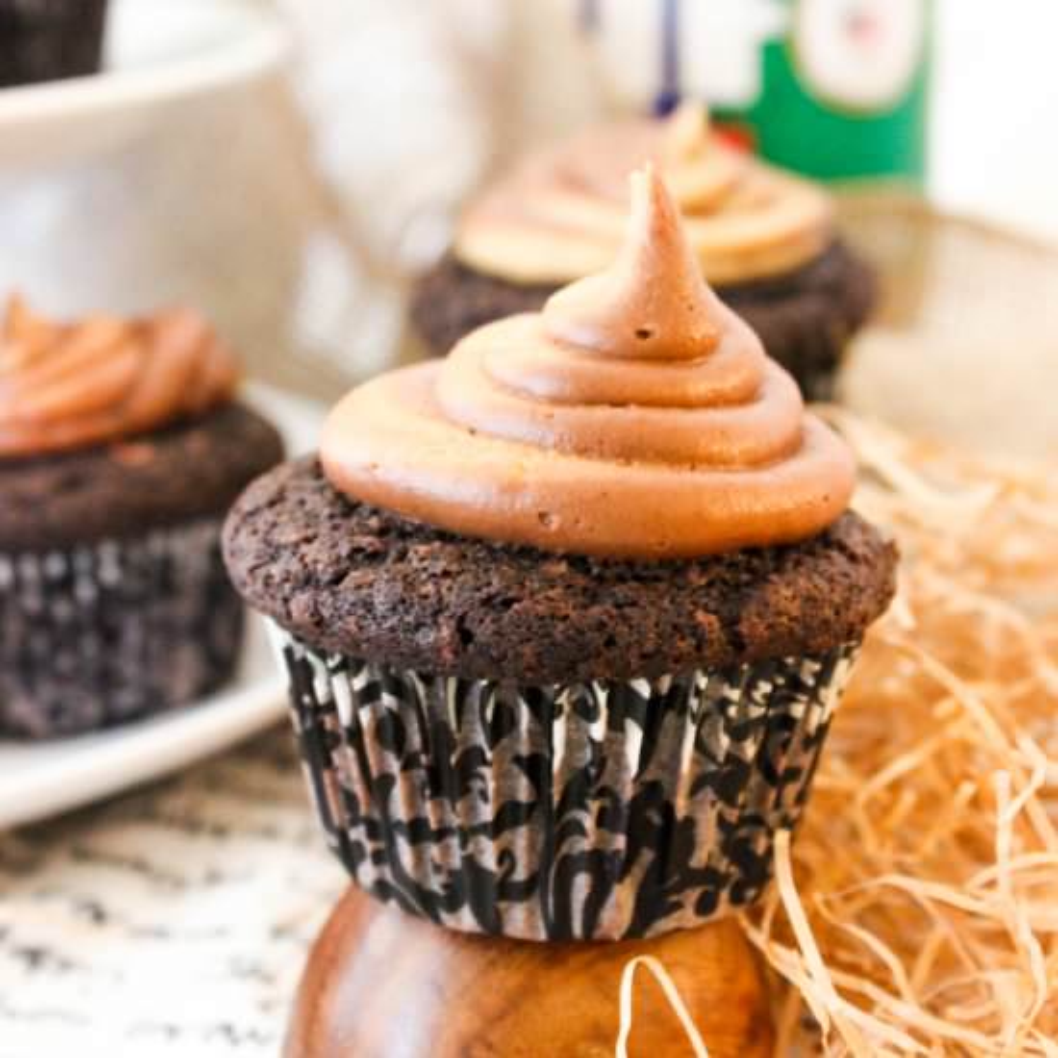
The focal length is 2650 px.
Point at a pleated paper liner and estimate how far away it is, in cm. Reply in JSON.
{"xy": [558, 791], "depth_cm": 30.6}
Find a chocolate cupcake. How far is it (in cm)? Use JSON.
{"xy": [566, 610], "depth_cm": 29.2}
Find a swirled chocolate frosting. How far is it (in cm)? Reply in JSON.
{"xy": [603, 420], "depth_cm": 30.4}
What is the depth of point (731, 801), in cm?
31.3
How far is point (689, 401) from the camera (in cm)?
30.8
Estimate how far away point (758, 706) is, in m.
0.306
